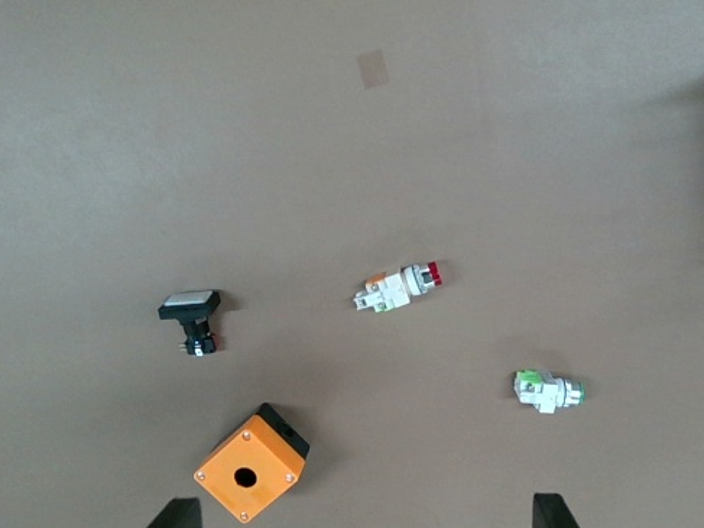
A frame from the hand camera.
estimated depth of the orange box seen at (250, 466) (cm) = 53.4
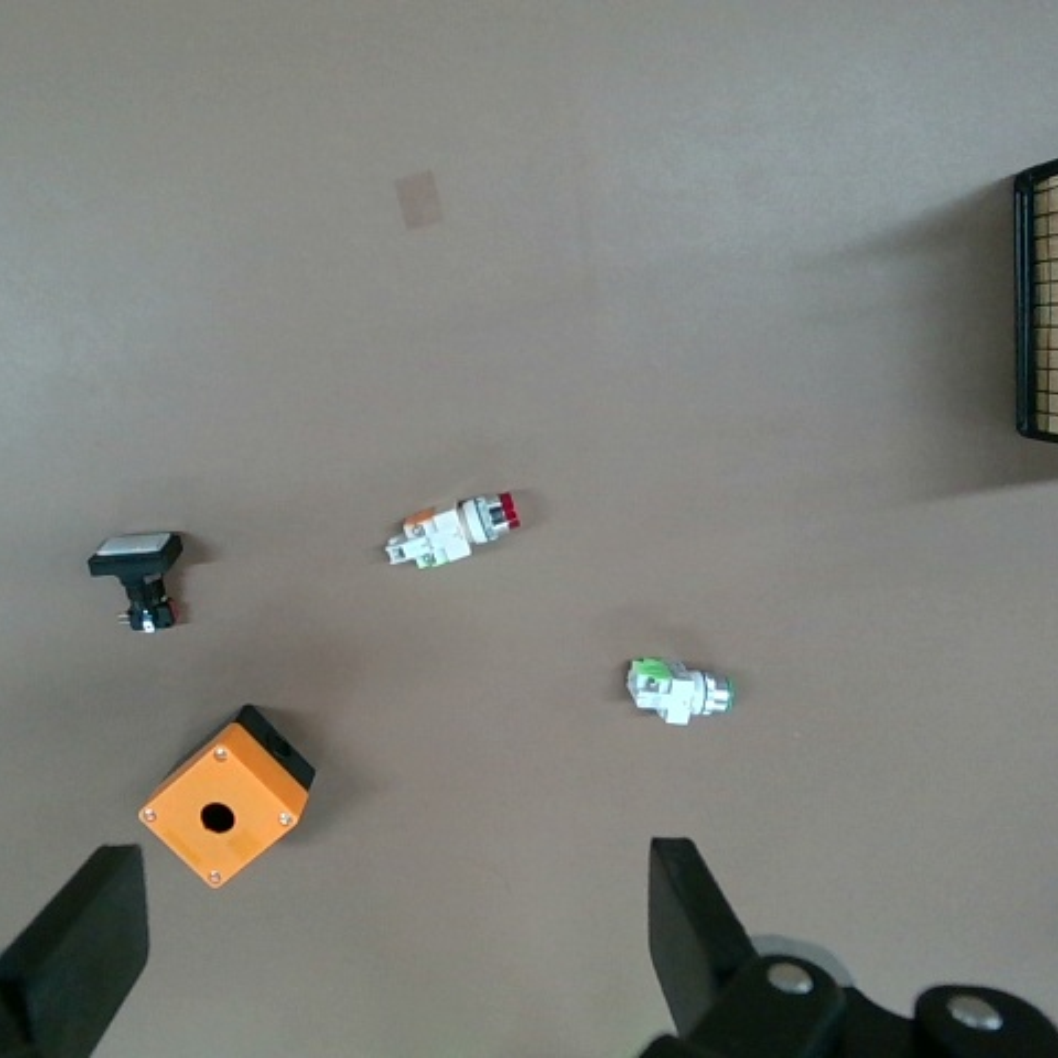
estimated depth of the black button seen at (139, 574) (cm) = 52.9
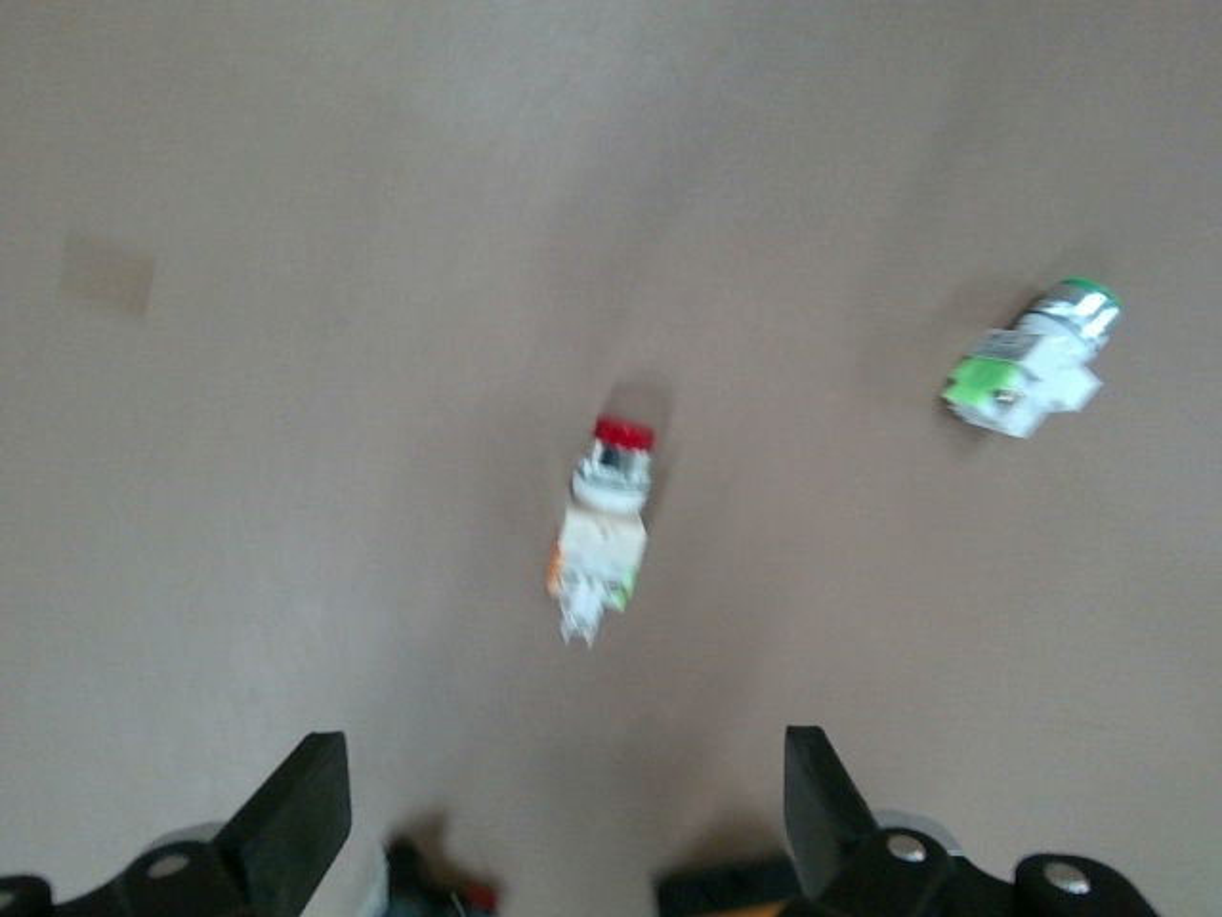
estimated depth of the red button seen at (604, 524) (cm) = 27.1
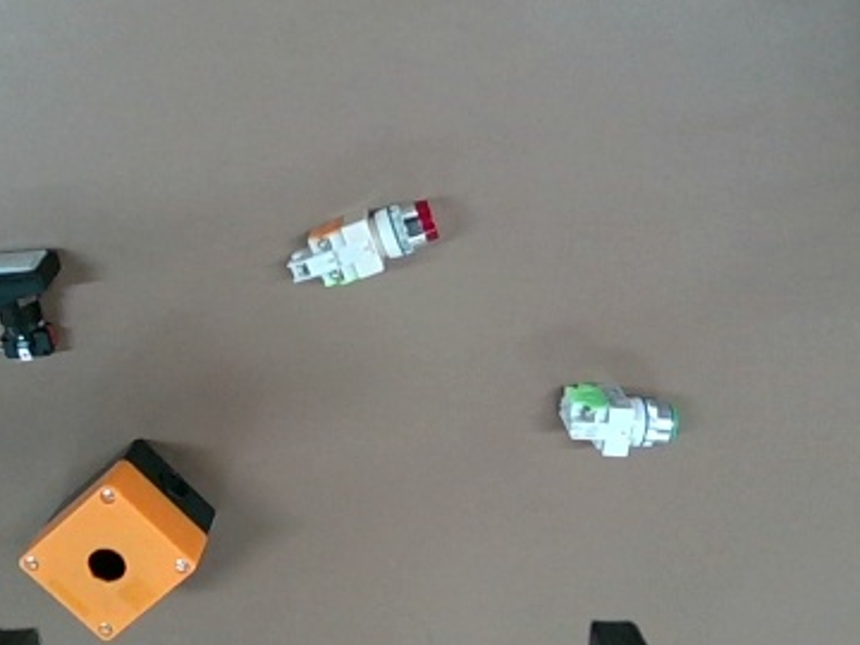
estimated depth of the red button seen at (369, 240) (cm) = 50.0
